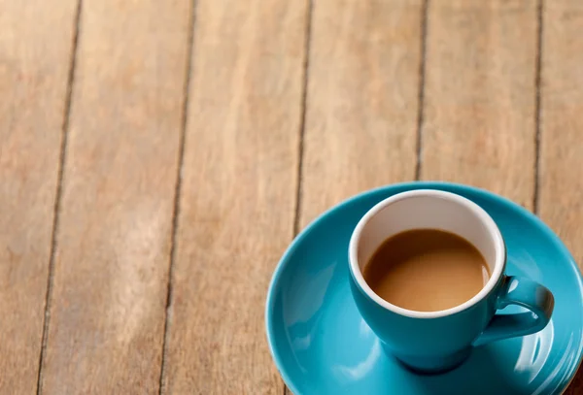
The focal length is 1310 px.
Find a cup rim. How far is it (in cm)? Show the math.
Location: (436, 195)
Endpoints: (349, 255), (504, 249)
Span in the image = sqrt((504 - 349)^2 + (255 - 249)^2) = 155 px
Actual span ≈ 8.0 cm
Depth = focal length * actual span / span in the image = 1310 * 8.0 / 155 = 67.6 cm
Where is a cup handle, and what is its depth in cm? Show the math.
Location: (520, 319)
Endpoints: (474, 345), (545, 287)
Span in the image = sqrt((545 - 474)^2 + (345 - 287)^2) = 92 px
Actual span ≈ 4.6 cm
Depth = focal length * actual span / span in the image = 1310 * 4.6 / 92 = 65.5 cm
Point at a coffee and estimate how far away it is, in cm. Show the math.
Location: (427, 270)
Endpoints: (363, 271), (489, 271)
Span in the image = 489 - 363 = 126 px
Actual span ≈ 6.7 cm
Depth = focal length * actual span / span in the image = 1310 * 6.7 / 126 = 69.7 cm
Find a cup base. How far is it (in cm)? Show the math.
Location: (432, 362)
Endpoints: (387, 352), (468, 356)
Span in the image = sqrt((468 - 387)^2 + (356 - 352)^2) = 81 px
Actual span ≈ 4.4 cm
Depth = focal length * actual span / span in the image = 1310 * 4.4 / 81 = 71.2 cm
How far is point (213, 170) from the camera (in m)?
0.858
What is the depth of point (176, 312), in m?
0.820
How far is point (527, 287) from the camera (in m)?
0.661
